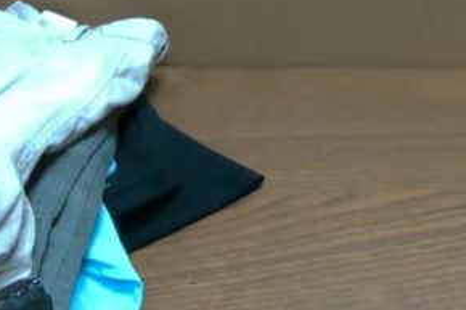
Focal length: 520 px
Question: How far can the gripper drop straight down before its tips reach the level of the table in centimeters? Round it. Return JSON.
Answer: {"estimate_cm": 17}

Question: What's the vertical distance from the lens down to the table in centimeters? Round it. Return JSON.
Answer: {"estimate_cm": 25}

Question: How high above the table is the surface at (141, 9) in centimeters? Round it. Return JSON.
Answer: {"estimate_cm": 7}

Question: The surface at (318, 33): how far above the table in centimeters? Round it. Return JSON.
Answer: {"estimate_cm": 4}

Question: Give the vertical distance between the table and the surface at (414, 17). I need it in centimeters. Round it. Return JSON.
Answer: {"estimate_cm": 6}

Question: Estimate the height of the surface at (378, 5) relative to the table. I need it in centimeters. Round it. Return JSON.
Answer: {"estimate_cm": 8}

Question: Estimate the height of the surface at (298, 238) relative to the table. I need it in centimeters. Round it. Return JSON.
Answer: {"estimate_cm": 0}

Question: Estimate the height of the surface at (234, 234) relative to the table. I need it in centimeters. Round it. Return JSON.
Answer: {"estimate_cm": 0}

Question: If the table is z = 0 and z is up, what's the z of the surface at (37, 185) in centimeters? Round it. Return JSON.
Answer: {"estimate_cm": 6}

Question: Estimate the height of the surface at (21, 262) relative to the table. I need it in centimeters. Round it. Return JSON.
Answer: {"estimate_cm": 5}

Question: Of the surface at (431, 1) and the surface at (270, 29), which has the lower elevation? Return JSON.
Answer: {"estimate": "surface at (270, 29)"}

